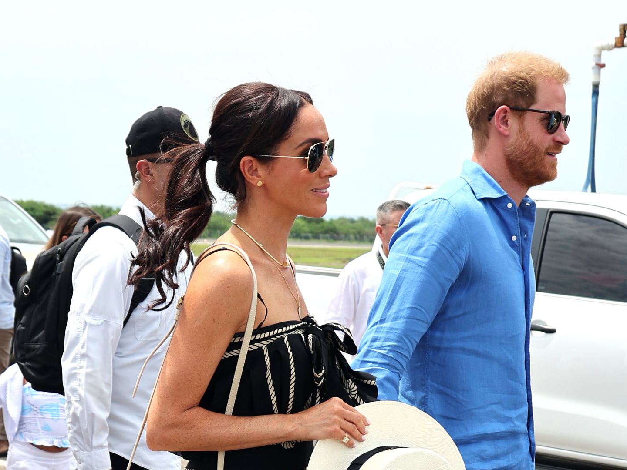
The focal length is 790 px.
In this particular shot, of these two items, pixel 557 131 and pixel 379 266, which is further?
pixel 379 266

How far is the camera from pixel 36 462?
342 cm

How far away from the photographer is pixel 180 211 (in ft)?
6.67

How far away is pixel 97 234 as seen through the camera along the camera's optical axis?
283 cm

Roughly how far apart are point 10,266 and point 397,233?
537cm

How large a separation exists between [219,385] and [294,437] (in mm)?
194

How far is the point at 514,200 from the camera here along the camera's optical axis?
8.05 feet

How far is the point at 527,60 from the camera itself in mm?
2474

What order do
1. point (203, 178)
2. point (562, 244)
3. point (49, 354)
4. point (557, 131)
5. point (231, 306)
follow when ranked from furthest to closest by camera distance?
1. point (562, 244)
2. point (49, 354)
3. point (557, 131)
4. point (203, 178)
5. point (231, 306)

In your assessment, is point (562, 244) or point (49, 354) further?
point (562, 244)

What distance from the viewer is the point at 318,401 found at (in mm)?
1718

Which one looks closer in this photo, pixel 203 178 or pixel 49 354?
pixel 203 178

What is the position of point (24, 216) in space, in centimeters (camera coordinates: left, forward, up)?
(333, 933, 21)

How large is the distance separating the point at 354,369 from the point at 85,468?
3.67 feet

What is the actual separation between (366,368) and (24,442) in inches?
80.6

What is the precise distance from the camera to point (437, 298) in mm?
2080

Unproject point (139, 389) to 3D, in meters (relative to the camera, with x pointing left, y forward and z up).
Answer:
(0.60, 2.76, -0.53)

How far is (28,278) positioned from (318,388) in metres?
1.99

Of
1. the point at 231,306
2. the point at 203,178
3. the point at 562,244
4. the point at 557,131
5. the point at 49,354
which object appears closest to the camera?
the point at 231,306

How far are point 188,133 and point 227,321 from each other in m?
0.98

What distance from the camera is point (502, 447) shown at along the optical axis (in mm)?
2163

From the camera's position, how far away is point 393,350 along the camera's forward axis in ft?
6.56

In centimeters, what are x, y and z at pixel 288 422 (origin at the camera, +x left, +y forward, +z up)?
(5, 164, -39)
